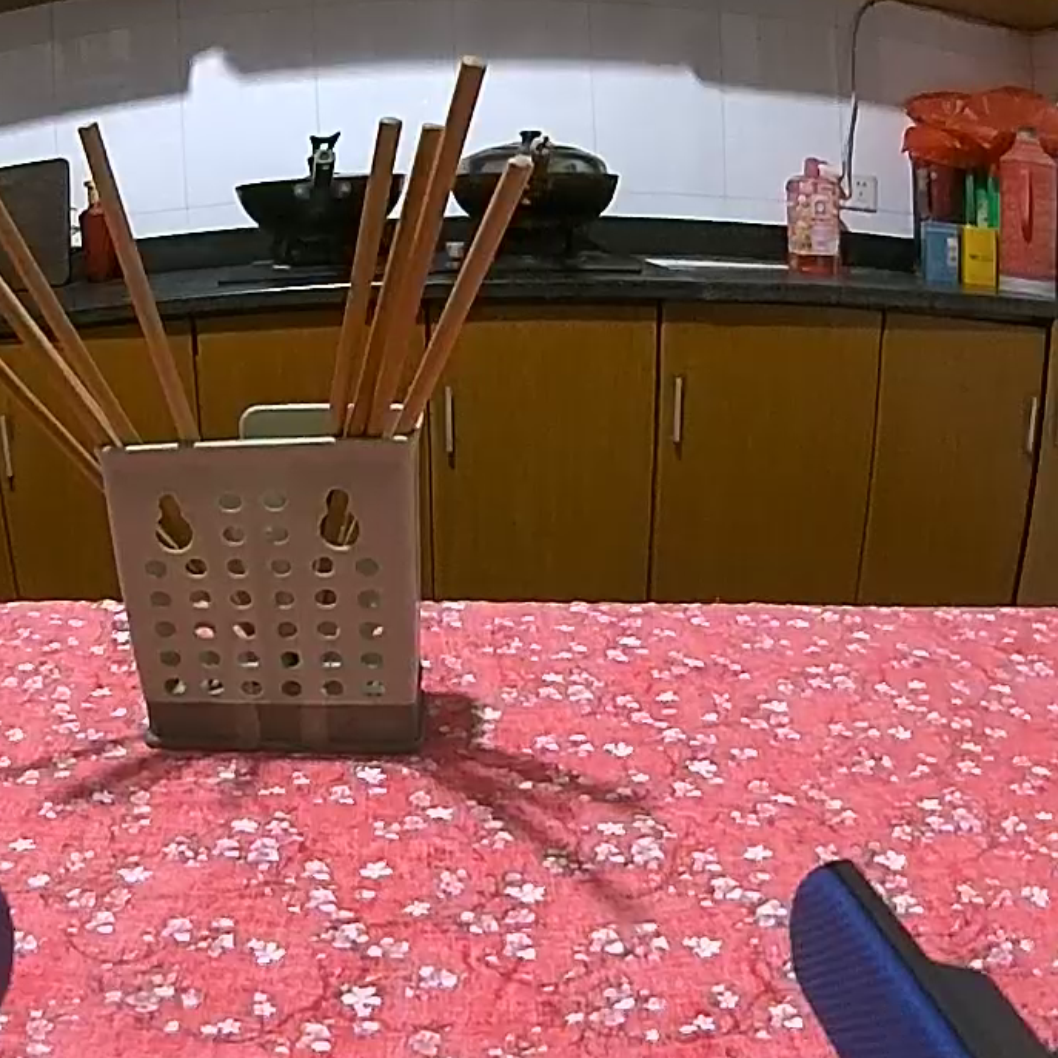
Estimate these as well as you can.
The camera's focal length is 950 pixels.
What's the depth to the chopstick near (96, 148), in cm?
29.4 centimeters

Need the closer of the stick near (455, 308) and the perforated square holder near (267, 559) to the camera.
The stick

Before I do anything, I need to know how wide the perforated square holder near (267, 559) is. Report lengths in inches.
5.0 inches

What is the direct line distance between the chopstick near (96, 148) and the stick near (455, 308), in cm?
14.3 centimeters

